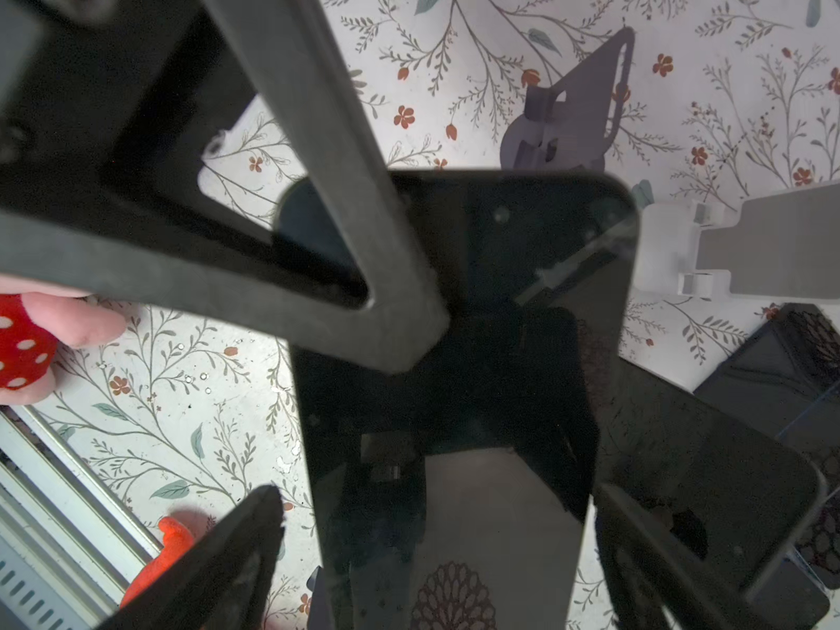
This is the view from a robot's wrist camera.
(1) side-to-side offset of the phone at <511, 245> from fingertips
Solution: Right 15 millimeters
